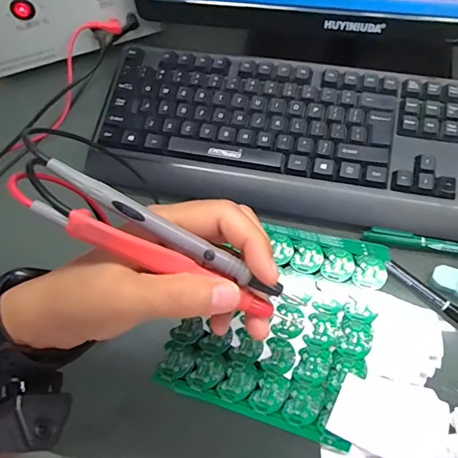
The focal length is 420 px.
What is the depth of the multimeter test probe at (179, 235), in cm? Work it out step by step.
Edge pixels: (46, 164), (279, 295)
True size: about 13.2 cm
Apparent size = sqrt((279 - 46)^2 + (295 - 164)^2) = 267 px
Depth = focal length * true size / apparent size = 420 * 13.2 / 267 = 20.8 cm
